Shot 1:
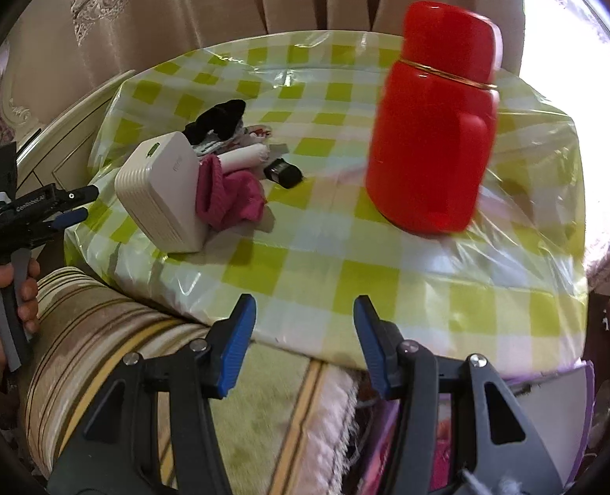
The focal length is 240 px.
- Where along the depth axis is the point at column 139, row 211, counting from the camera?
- From where the picture was taken, the point at column 139, row 211 is about 18.8 centimeters away.
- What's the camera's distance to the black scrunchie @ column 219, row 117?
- The distance from the camera to the black scrunchie @ column 219, row 117 is 28.0 centimeters.
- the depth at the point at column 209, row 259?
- From the viewpoint of this photo, the point at column 209, row 259 is 24.7 centimeters away.
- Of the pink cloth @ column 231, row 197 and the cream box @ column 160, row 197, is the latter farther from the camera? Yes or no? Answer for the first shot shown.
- No
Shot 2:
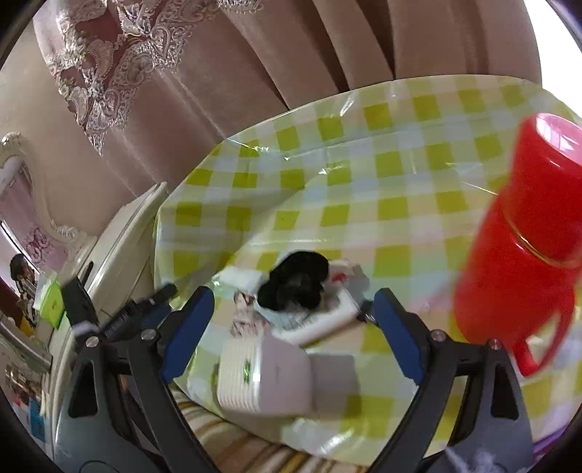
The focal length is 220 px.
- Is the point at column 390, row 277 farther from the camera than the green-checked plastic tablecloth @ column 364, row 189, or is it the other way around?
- Seen from the camera, of the point at column 390, row 277 and the green-checked plastic tablecloth @ column 364, row 189 the further one is the green-checked plastic tablecloth @ column 364, row 189.
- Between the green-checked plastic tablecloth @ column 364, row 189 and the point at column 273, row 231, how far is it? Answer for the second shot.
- The straight-line distance between the point at column 273, row 231 and the green-checked plastic tablecloth @ column 364, row 189 is 21.0 centimeters.
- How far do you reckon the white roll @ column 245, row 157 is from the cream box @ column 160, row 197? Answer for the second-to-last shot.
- In the real scene, the white roll @ column 245, row 157 and the cream box @ column 160, row 197 are separated by 14.5 centimeters, point to point.
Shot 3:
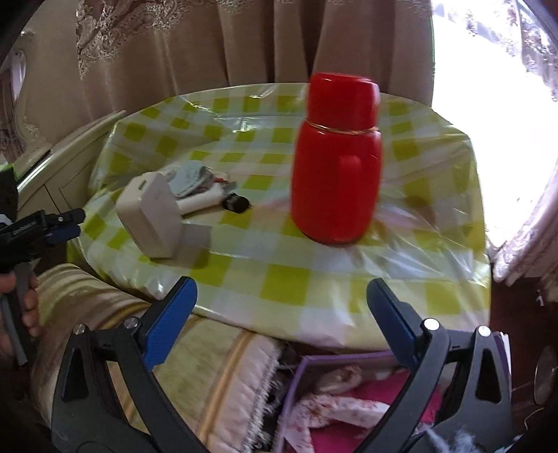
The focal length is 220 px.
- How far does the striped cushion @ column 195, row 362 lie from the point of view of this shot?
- The depth of the striped cushion @ column 195, row 362 is 15.4 centimeters.
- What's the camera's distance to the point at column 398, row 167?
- Measured from the camera, the point at column 398, row 167 is 39.7 centimeters away.
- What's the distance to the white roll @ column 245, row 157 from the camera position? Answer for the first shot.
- The camera's distance to the white roll @ column 245, row 157 comes out to 29.3 centimeters.
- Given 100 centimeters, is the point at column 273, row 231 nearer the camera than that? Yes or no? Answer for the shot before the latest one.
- Yes
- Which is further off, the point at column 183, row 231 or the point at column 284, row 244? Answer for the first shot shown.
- Seen from the camera, of the point at column 183, row 231 and the point at column 284, row 244 the further one is the point at column 284, row 244.
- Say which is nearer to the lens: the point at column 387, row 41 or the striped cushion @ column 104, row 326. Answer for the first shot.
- Depth-wise, of the point at column 387, row 41 and the striped cushion @ column 104, row 326, the nearer is the striped cushion @ column 104, row 326.
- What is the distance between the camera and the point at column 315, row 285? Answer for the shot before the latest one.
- Seen from the camera, the point at column 315, row 285 lies at a depth of 27.4 centimeters.
